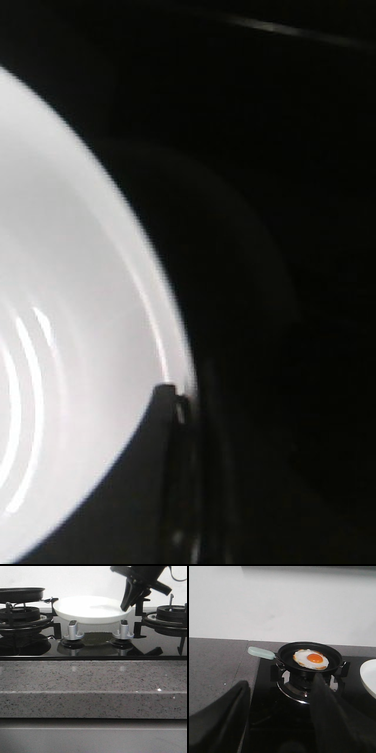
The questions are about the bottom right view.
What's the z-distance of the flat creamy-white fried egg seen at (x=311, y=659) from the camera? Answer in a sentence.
The flat creamy-white fried egg seen at (x=311, y=659) sits about 48.1 centimetres away.

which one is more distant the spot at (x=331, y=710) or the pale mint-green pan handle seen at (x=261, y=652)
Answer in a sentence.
The more distant is the pale mint-green pan handle seen at (x=261, y=652).

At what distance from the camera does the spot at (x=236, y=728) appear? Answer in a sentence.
I'd estimate 9.4 centimetres.

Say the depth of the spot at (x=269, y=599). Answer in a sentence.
It's roughly 67.3 centimetres from the lens.

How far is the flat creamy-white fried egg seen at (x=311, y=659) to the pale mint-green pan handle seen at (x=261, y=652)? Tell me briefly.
About 13.3 centimetres.

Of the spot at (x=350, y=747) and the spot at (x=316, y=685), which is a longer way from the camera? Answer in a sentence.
It's the spot at (x=316, y=685).

